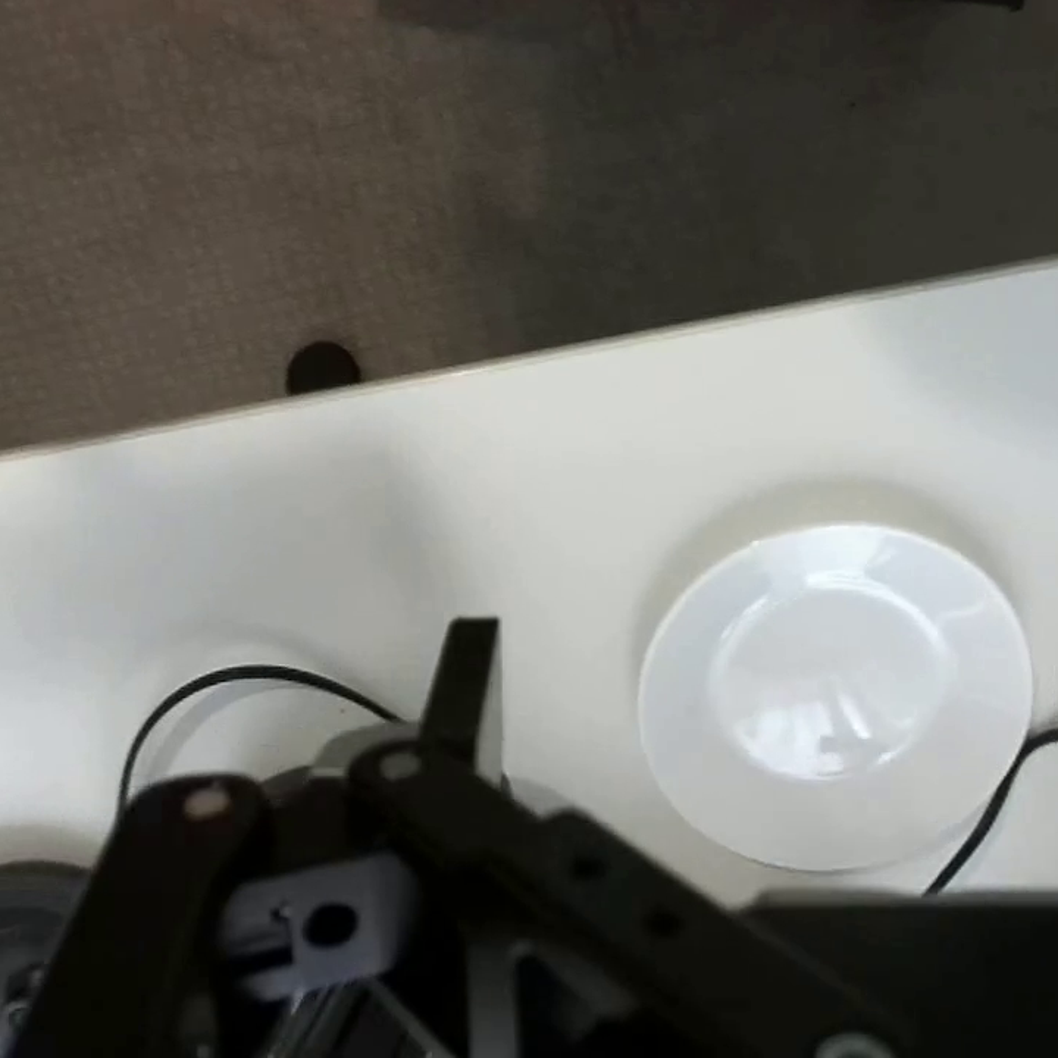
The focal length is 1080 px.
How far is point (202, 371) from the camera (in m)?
1.16
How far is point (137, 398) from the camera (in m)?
1.17
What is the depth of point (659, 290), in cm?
111.6
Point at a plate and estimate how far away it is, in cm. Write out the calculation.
Position in the image: (836, 685)
Endpoints: (640, 707), (1032, 686)
Span in the image = √((1032 - 640)² + (707 - 686)²) = 393 px
Real span ≈ 16.6 cm
Depth = focal length · real span / span in the image = 1080 · 16.6 / 393 = 45.6 cm
